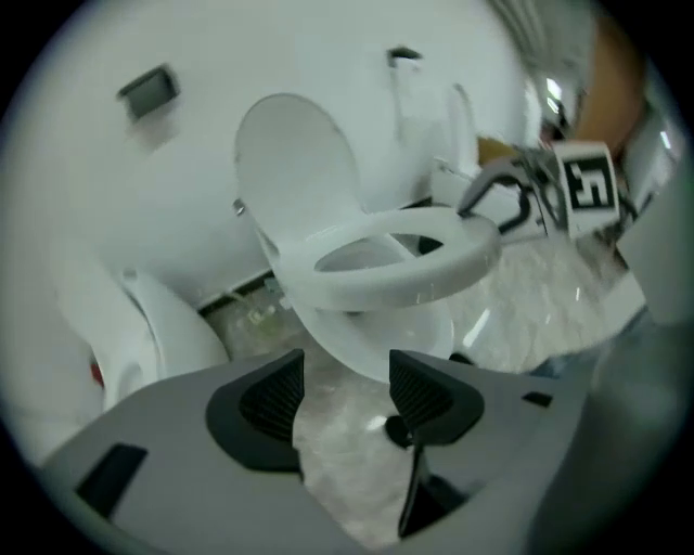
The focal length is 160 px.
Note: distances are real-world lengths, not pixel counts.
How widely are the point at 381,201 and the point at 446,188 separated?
43.8 centimetres

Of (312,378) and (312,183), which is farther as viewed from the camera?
(312,378)

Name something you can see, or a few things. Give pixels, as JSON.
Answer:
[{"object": "bowl", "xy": [380, 337]}, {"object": "toilet seat", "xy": [401, 276]}]

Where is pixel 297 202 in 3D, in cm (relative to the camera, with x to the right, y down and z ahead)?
(-14.4, -21.6, 44.8)

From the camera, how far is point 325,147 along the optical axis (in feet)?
1.338

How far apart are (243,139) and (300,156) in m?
0.160

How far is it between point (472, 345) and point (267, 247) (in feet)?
3.094

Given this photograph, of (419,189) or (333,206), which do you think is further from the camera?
(419,189)

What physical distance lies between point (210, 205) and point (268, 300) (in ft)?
1.872

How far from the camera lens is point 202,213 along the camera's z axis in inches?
20.79

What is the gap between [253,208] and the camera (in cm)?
38.5

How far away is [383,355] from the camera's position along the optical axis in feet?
0.998

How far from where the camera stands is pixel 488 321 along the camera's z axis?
2.206 feet

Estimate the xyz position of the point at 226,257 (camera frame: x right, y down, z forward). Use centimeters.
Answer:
(-60.9, -8.8, 71.7)

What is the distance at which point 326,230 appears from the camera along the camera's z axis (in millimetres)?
530

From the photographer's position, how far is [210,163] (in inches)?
17.21

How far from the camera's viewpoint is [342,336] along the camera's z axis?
32.3cm

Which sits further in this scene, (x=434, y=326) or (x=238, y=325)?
(x=238, y=325)
